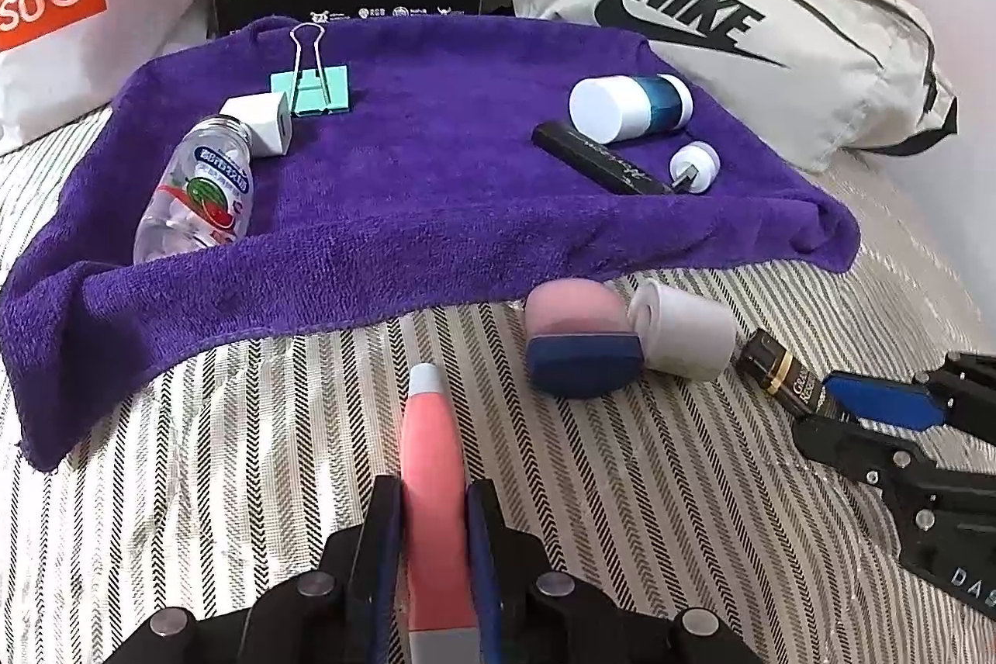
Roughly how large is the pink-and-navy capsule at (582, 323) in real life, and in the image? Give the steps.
True size ≈ 3.8 cm
Edge pixels: (580, 279), (586, 397)
Apparent size = sqrt((586 - 580)^2 + (397 - 279)^2) = 118 px
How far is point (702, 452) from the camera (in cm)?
13.7
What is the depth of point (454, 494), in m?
0.116
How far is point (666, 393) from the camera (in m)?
0.148
